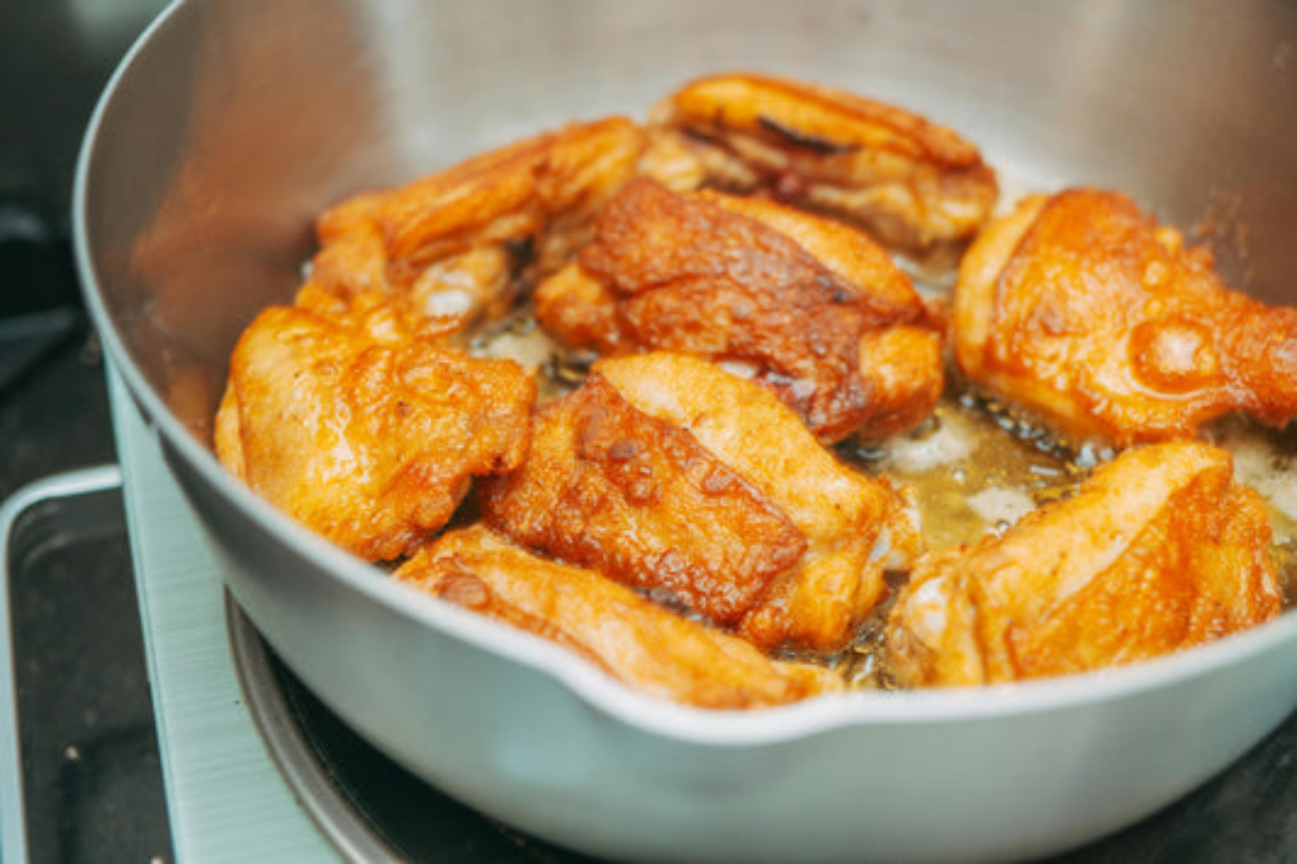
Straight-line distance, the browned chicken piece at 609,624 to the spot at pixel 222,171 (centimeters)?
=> approximately 18.2 centimetres
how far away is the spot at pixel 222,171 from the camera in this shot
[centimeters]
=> approximately 47.2 centimetres
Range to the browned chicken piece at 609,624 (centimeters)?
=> approximately 36.0 centimetres
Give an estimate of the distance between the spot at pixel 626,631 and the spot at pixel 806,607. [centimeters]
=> approximately 5.3 centimetres
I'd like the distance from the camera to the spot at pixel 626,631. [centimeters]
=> approximately 35.9 centimetres
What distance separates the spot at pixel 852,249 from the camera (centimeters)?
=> approximately 46.0 centimetres
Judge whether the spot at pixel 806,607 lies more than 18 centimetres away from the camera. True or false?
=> true
